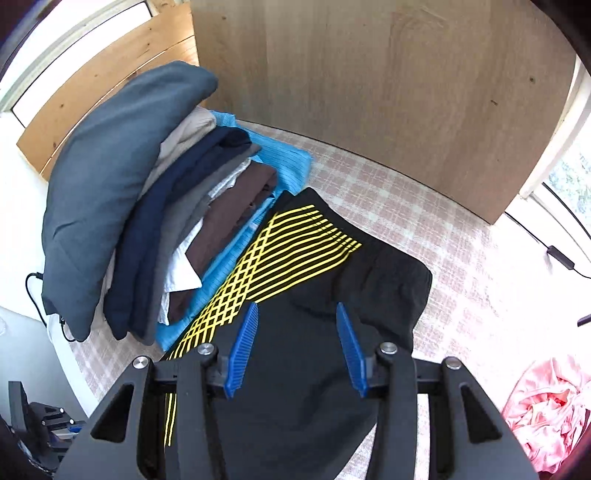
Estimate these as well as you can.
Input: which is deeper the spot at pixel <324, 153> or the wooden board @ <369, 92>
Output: The spot at pixel <324, 153> is farther.
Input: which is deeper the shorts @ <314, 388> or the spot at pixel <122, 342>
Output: The spot at pixel <122, 342> is farther.
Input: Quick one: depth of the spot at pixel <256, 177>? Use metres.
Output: Depth: 0.233 metres.
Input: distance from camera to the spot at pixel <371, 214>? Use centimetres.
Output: Approximately 25.3 centimetres.
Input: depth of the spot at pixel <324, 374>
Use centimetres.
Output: Around 18.2 centimetres.
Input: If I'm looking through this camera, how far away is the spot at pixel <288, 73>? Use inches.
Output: Roughly 10.2 inches.
